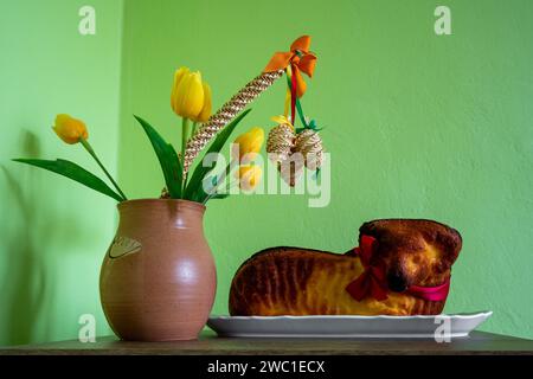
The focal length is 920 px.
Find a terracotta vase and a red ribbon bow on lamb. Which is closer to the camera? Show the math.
Terracotta vase: at (158, 271), depth ~ 105.3 cm
Red ribbon bow on lamb: at (379, 282), depth ~ 116.9 cm
Compare the depths: 105.3 < 116.9
Closer to the camera: terracotta vase
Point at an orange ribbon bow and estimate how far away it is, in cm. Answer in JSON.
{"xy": [295, 62], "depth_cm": 123.2}
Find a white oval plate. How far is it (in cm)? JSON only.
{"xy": [347, 326], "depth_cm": 111.8}
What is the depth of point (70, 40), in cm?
129.3
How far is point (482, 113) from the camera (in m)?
1.461
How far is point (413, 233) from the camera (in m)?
1.178
